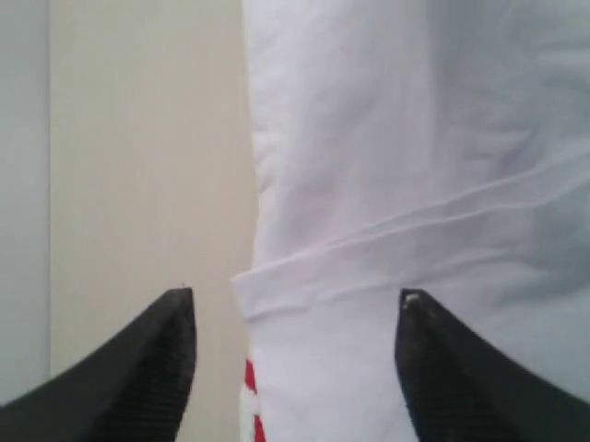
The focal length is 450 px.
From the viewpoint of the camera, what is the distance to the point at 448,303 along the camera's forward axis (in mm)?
185

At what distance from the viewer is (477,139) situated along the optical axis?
171mm

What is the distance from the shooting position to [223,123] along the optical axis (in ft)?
0.848

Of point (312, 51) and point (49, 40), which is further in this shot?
point (49, 40)

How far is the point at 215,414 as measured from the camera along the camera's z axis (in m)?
0.272

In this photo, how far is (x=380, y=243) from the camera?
0.195 metres

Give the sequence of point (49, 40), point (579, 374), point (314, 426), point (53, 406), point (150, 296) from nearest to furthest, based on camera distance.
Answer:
1. point (53, 406)
2. point (579, 374)
3. point (314, 426)
4. point (150, 296)
5. point (49, 40)

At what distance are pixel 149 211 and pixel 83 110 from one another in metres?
0.114

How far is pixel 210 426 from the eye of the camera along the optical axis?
0.276 meters

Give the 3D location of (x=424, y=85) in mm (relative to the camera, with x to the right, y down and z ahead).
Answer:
(51, -45, 177)

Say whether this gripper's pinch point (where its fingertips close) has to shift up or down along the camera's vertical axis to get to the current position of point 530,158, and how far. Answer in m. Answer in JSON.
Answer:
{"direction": "up", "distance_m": 0.047}

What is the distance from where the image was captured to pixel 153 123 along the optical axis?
303 millimetres

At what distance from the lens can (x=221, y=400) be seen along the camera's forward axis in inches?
10.55

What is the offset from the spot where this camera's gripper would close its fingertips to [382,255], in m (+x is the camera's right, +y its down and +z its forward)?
(0.037, -0.008, 0.077)

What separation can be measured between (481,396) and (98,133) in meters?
0.337

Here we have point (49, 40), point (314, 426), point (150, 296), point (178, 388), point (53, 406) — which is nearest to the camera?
point (53, 406)

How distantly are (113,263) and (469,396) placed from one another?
0.308 m

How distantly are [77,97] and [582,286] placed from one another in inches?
14.03

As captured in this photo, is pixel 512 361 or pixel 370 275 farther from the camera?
pixel 370 275

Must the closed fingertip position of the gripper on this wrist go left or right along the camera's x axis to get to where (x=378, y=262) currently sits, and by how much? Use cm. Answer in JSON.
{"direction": "right", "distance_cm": 3.6}

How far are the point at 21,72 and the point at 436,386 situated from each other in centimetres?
42.9

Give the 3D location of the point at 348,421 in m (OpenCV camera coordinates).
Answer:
(0.023, 0.092, 0.191)

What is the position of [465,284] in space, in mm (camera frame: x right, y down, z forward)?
(69, 34, 183)

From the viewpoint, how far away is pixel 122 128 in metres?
0.326

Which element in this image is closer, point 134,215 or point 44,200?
point 134,215

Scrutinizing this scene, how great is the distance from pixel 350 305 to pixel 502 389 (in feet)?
0.403

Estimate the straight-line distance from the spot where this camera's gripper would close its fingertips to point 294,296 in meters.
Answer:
0.086
